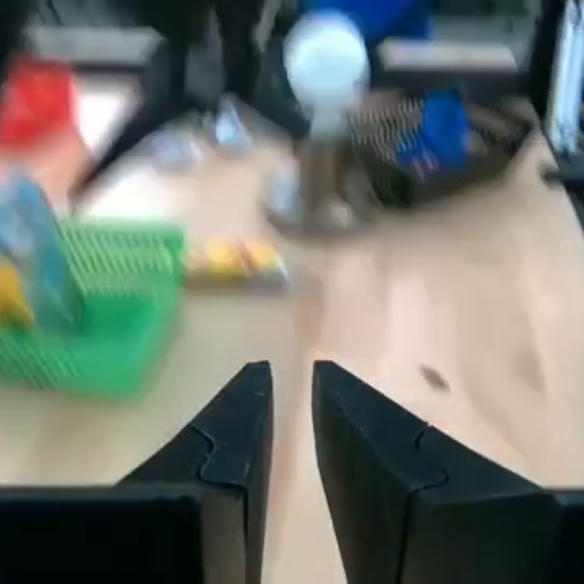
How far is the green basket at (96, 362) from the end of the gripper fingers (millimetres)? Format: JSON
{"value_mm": 202}
